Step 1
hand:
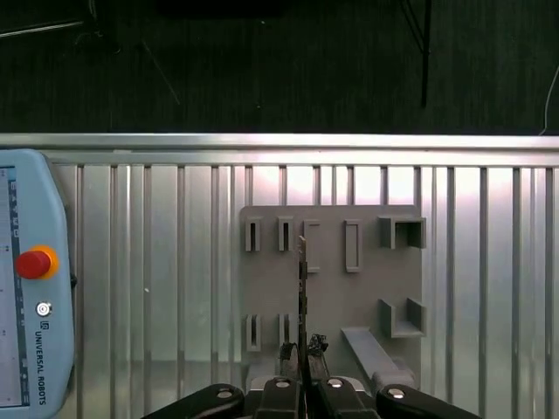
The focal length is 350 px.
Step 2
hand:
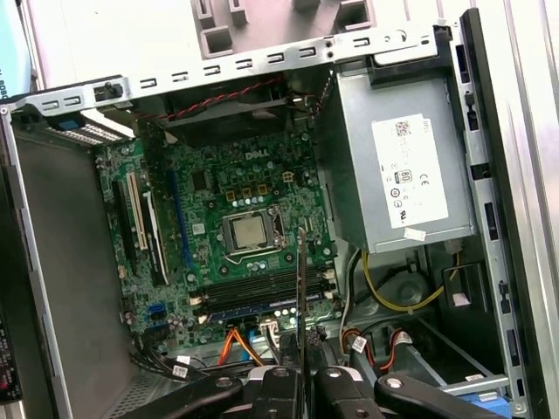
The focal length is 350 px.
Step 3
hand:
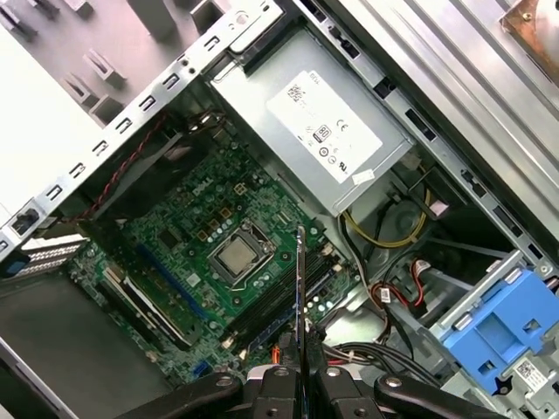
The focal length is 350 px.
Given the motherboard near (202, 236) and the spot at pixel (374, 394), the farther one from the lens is the motherboard near (202, 236).
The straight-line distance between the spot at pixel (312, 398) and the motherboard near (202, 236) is 11.3 inches.
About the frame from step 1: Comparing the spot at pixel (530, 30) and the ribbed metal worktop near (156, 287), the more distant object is the spot at pixel (530, 30).
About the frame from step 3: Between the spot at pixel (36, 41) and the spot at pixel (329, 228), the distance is 15.7 inches.
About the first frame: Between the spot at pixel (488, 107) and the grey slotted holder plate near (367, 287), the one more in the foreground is the grey slotted holder plate near (367, 287).
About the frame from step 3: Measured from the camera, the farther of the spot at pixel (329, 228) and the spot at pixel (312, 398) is the spot at pixel (329, 228).
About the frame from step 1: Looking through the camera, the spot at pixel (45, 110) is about 47.5 inches away.
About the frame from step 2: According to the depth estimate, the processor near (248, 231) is 15.2 inches from the camera.
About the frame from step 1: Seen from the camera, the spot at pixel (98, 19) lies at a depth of 44.9 inches.
